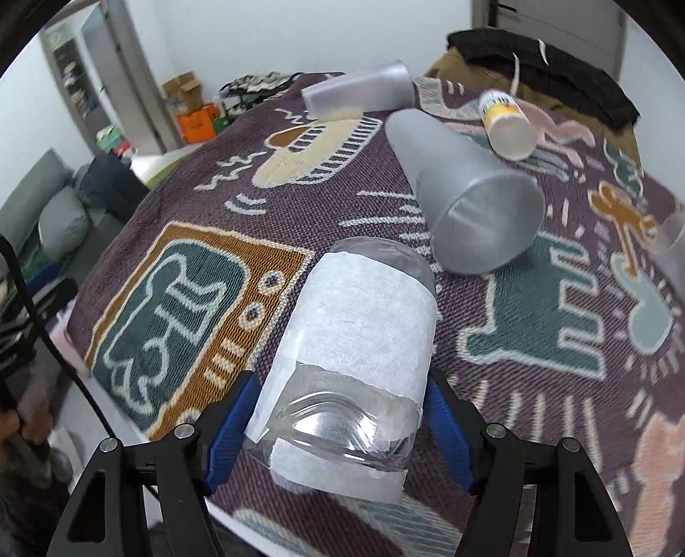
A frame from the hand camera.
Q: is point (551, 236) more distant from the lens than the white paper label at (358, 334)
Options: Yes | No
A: Yes
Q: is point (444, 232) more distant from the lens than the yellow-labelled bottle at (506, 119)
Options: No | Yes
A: No
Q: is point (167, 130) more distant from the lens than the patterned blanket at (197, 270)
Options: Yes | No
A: Yes
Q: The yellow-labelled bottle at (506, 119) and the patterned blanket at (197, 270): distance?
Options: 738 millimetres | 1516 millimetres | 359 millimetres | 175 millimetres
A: 359 millimetres
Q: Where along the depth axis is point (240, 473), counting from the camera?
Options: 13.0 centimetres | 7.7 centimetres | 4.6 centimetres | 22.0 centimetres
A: 13.0 centimetres
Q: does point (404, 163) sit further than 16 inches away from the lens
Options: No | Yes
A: No
